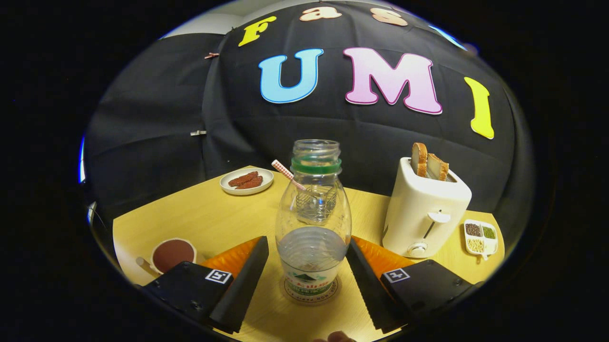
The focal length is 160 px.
In this photo, does the spot at (321, 86) lie less than 300 mm from the point the shot was taken from?
Answer: No
Is the spot at (352, 205) nearer to the point the photo was taken from than the spot at (213, 266)?
Answer: No
What distance separates the spot at (405, 192) from the camera, in millimeters?
Answer: 185 mm
Could you figure out which of the spot at (236, 116) and the spot at (355, 116) is farther away?
Answer: The spot at (236, 116)
Can you measure the spot at (191, 109) to the spot at (352, 205), in millimeters?
Answer: 1076 mm
is the spot at (191, 109) further away than 1300 mm from cam
Answer: No
